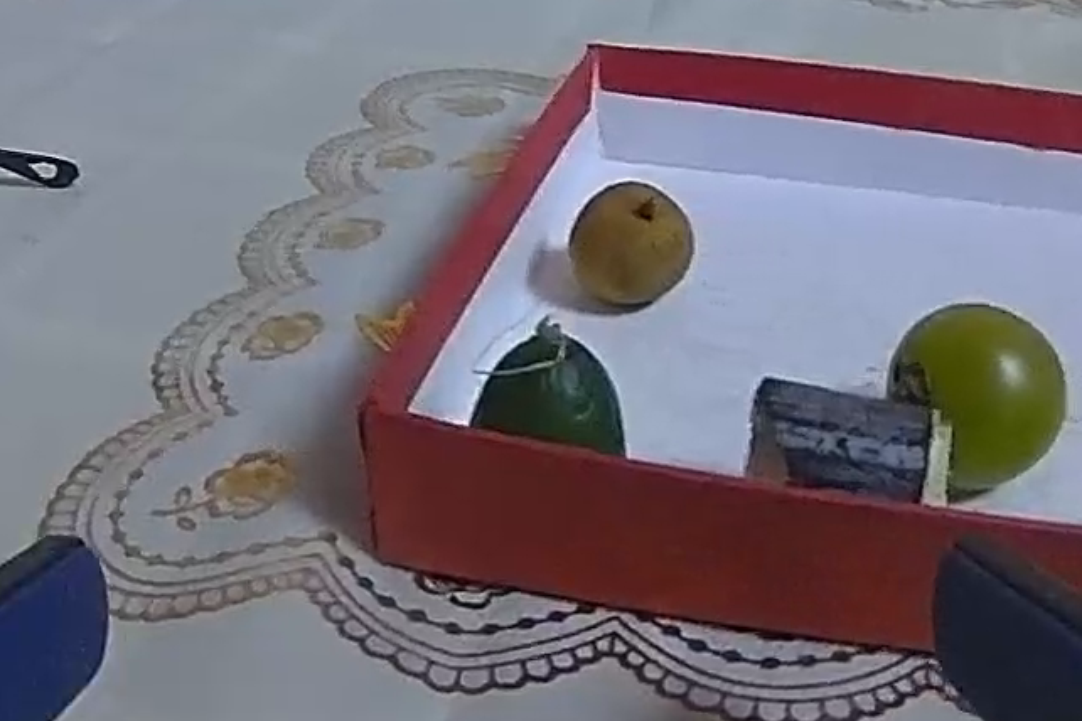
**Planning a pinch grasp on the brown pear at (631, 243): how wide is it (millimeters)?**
29 millimeters or so.

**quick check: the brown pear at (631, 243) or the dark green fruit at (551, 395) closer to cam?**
The closer one is the dark green fruit.

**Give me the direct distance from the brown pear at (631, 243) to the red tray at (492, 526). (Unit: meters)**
I get 0.095 meters.

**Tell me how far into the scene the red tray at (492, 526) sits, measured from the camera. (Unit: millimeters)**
201 millimeters from the camera.

